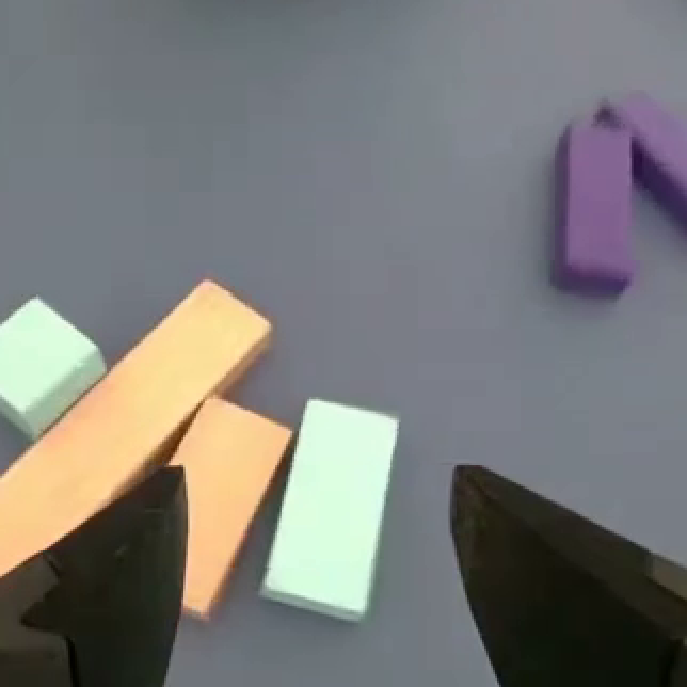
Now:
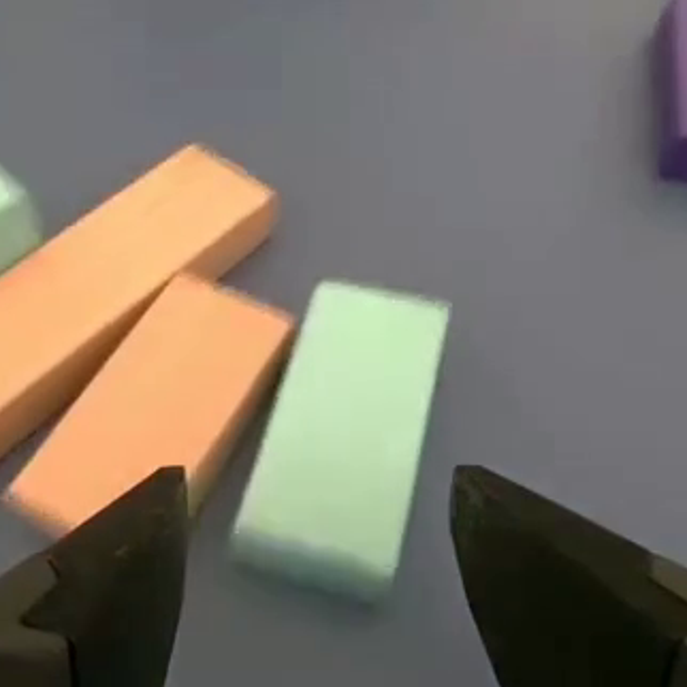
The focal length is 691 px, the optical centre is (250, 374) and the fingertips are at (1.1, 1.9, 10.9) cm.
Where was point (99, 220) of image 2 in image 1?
[144, 351]
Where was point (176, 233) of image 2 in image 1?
[203, 361]
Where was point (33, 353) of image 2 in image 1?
[114, 464]
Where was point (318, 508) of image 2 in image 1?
[313, 565]
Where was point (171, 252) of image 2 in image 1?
[202, 378]
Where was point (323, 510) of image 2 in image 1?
[316, 567]
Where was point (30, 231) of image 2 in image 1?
[99, 368]
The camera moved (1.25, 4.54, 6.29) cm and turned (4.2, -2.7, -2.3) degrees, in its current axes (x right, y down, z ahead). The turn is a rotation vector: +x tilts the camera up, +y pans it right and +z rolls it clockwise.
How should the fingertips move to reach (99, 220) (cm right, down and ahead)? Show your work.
Match in image 1: (144, 351)
Lens distortion: small
Corrected for the turn = (144, 351) rotated by (-4.2, 2.7, 2.3) degrees = (177, 398)
Parallax in y = 398 - 220 = 178 px
Pixels from centre = 398 - 374 = 24 px
Depth = (focal length * move down - pixels from centre * move ahead) / parallax = (691 * 4.54 - 24 * 6.29) / 178 = (3137.14 - 150.96) / 178 = 2986.18 / 178 = 16.8 cm
Right of the camera = (x - centre x) * depth / focal length = (99 - 250) * 16.8 / 691 = -3.7 cm
Down from the camera = (y - centre y) * depth / focal length = (220 - 374) * 16.8 / 691 = -3.7 cm
From the fingertips = (right, down, depth) - fingertips = (-3.7, -3.7, 16.8) - (1.1, 1.9, 10.9) = (-4.8, -5.6, 5.9) cm
Would the fingertips close on that exact spot? no
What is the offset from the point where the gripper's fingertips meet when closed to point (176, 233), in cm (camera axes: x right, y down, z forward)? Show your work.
Match in image 1: (203, 361)
Lens distortion: small
Corrected for the turn = (203, 361) rotated by (-4.2, 2.7, 2.3) degrees = (235, 410)
Parallax in y = 410 - 233 = 177 px
Pixels from centre = 410 - 374 = 36 px
Depth = (focal length * move down - pixels from centre * move ahead) / parallax = (691 * 4.54 - 36 * 6.29) / 177 = (3137.14 - 226.44) / 177 = 2910.7 / 177 = 16.4 cm
Right of the camera = (x - centre x) * depth / focal length = (176 - 250) * 16.4 / 691 = -1.8 cm
Down from the camera = (y - centre y) * depth / focal length = (233 - 374) * 16.4 / 691 = -3.3 cm
From the fingertips = (right, down, depth) - fingertips = (-1.8, -3.3, 16.4) - (1.1, 1.9, 10.9) = (-2.9, -5.2, 5.5) cm
Would the fingertips close on that exact spot? no
